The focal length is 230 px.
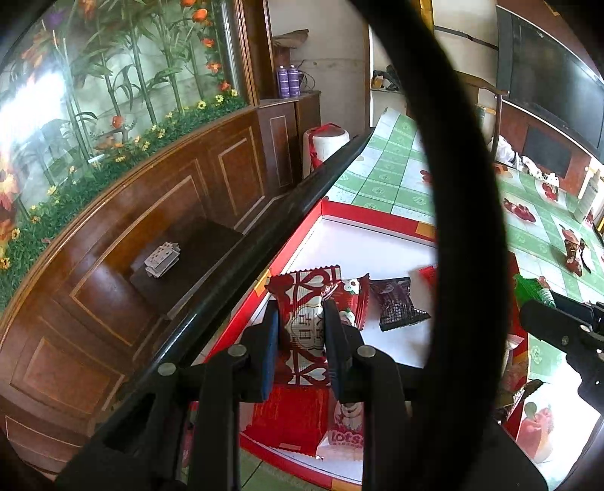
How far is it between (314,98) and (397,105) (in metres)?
0.55

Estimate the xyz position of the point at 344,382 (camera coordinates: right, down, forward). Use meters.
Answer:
(0.015, 0.044, 0.067)

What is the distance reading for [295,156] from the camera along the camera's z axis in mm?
1405

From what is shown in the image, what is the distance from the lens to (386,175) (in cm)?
38.4

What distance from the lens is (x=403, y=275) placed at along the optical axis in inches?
8.74

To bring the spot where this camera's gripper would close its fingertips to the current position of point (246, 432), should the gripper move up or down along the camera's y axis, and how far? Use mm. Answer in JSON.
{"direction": "down", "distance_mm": 95}

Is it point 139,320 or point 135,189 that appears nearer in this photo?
point 135,189

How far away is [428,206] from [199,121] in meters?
0.97

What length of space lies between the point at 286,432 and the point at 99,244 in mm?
789

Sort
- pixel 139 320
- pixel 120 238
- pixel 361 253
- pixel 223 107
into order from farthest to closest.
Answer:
pixel 223 107, pixel 139 320, pixel 120 238, pixel 361 253

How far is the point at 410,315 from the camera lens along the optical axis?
0.569 feet

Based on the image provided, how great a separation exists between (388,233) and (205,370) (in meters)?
0.25

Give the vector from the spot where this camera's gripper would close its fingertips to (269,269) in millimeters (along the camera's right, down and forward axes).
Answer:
(-28, -16, 83)

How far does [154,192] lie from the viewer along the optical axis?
2.350ft

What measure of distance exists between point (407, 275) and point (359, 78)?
1.55 meters

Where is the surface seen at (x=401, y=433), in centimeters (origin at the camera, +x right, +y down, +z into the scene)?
(2.6, 4.7, 4.1)

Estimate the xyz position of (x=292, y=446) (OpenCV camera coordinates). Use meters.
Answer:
(-0.005, 0.136, 0.117)

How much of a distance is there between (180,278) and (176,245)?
0.439 ft

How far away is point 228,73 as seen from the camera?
91.0 cm

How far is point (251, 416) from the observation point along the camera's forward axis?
13.2 cm

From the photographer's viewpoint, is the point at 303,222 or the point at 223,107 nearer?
the point at 303,222

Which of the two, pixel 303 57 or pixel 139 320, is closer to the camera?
pixel 139 320

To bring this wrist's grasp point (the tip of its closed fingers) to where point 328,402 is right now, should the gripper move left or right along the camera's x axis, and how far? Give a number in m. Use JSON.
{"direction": "right", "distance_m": 0.021}

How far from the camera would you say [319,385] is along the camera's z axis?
0.335ft

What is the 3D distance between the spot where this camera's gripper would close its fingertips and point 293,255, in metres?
0.12

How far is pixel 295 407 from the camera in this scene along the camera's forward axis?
5.36 inches

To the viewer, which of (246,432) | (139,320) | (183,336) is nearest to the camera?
(246,432)
